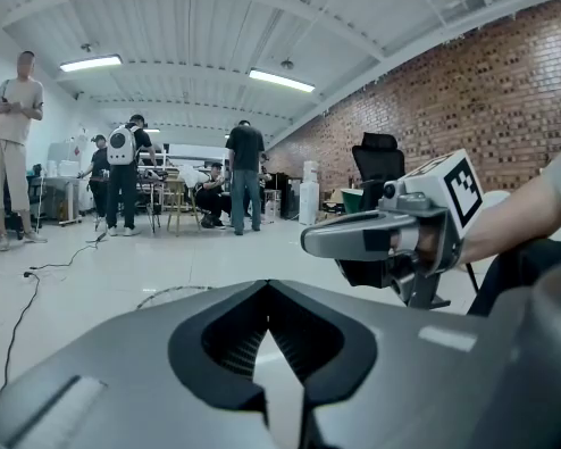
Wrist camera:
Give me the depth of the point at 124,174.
1485 millimeters or so.
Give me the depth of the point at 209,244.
1719 millimeters or so.
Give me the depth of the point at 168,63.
1836 millimeters or so.
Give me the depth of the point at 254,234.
2336 millimeters or so.
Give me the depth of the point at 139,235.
1744 millimeters or so.
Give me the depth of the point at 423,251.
150 millimeters or so.
